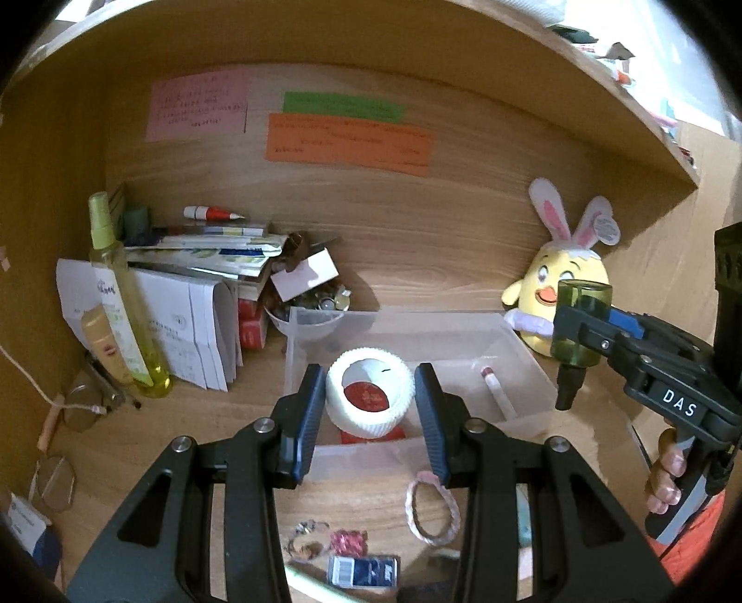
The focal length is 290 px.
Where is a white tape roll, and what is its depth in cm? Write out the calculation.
Location: (372, 365)
Endpoints: (328, 372), (406, 411)
Apparent size = √((406 - 328)² + (411 - 372)²) = 87 px
Actual size ≈ 3.7 cm
Distance = focal length · actual size / apparent size = 290 · 3.7 / 87 = 12.3 cm
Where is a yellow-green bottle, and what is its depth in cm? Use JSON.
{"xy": [140, 356], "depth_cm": 20.7}
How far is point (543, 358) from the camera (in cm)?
39.2
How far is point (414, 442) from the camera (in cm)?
18.3
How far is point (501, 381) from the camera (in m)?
0.324
